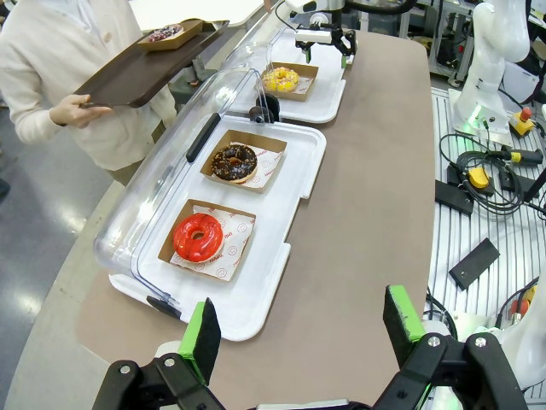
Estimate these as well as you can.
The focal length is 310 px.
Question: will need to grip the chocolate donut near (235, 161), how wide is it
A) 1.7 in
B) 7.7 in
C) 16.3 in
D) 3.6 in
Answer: D

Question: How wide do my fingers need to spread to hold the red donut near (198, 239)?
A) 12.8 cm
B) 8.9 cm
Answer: B

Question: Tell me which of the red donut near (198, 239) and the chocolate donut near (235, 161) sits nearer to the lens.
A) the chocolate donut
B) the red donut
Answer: B

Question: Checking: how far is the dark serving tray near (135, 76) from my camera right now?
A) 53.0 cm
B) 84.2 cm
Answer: A

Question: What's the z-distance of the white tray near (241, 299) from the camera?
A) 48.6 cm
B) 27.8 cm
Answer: A

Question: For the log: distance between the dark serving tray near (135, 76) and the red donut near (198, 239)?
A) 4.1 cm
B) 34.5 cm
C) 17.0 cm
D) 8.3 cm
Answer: B

